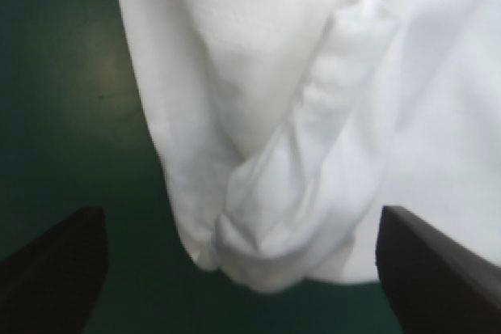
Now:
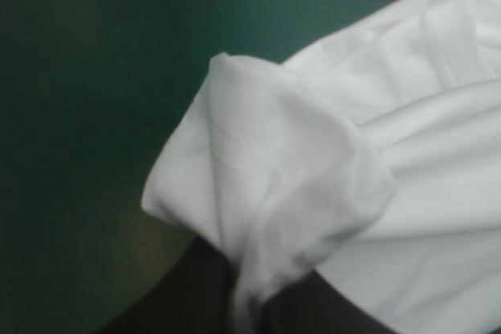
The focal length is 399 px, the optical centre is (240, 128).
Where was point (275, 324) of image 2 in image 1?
on the gripper
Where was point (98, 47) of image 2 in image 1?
out of view
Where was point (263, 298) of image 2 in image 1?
on the gripper
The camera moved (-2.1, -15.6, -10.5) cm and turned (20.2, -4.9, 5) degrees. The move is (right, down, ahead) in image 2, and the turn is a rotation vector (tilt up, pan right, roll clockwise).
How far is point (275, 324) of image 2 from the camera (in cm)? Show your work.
Same point in image 1: it moves with the camera, so can't triangulate
Depth by eye: about 6.3 cm
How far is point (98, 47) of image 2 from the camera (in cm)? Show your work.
Same point in image 1: out of view, so can't triangulate
Depth by eye: about 26.5 cm
